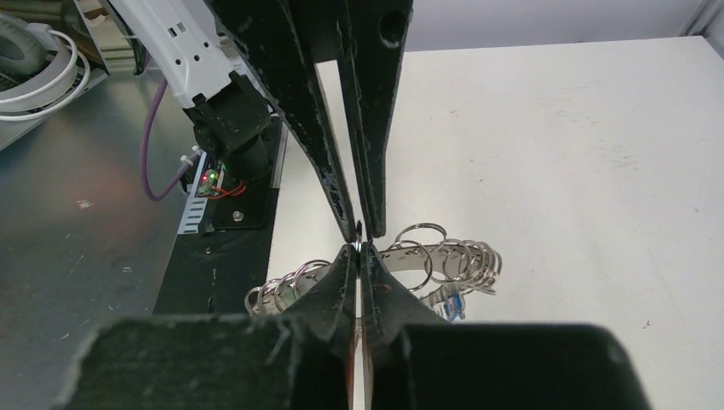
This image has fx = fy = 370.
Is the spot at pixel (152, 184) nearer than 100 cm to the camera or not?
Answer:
Yes.
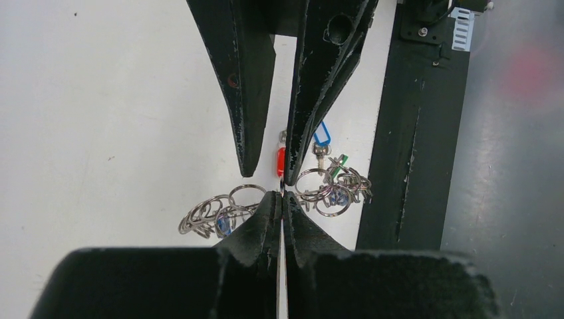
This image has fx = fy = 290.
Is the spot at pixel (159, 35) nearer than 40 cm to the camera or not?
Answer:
No.
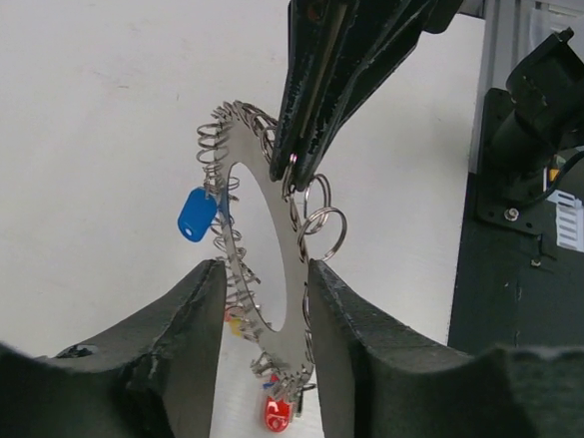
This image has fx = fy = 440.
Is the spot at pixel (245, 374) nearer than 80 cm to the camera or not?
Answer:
Yes.
